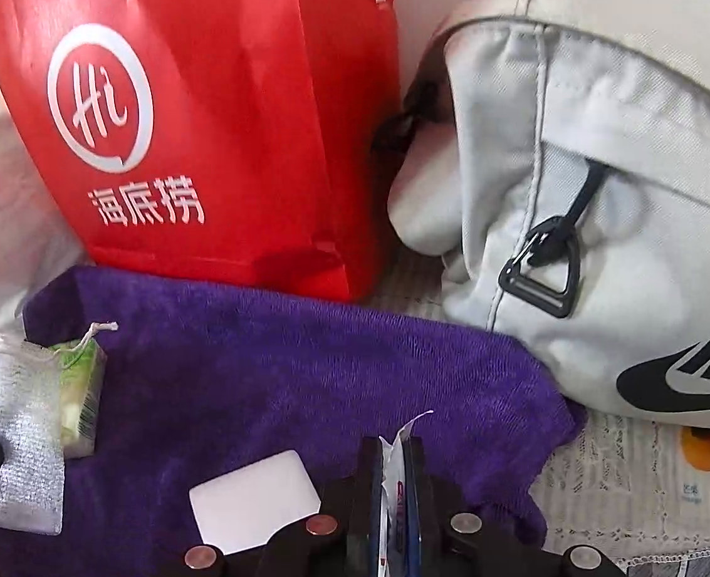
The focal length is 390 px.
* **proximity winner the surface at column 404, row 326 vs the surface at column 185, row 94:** the surface at column 185, row 94
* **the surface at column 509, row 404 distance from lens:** 0.14 m
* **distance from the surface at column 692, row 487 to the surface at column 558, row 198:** 0.17 m
